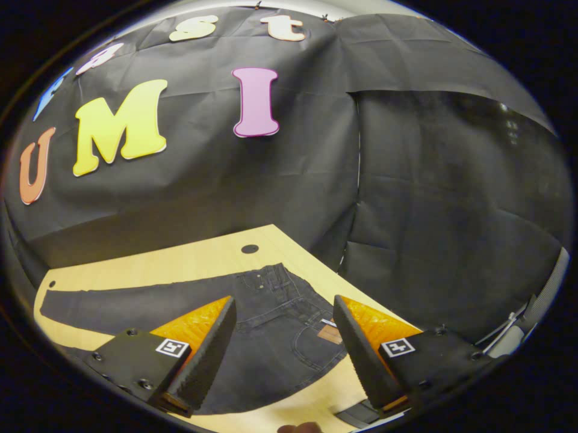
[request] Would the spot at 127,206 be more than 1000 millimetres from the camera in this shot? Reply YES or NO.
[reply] NO
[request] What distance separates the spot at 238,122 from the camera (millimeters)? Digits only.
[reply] 565
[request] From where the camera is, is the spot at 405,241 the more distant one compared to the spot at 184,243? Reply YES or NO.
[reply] YES
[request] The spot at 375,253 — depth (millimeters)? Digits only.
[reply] 900
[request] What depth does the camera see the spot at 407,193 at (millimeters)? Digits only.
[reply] 729
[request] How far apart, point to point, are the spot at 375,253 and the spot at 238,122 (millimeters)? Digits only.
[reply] 898
